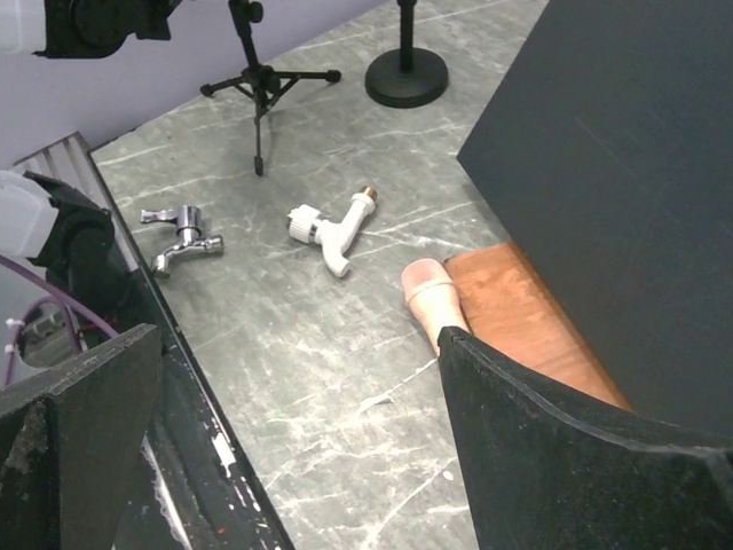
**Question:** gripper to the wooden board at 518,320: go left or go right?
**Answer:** right

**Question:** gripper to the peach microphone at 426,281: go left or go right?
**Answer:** right

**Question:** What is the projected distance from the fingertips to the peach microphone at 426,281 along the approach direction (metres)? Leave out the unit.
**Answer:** 0.203

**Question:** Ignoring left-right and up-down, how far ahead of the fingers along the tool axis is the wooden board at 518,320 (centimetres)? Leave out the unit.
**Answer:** 17.7

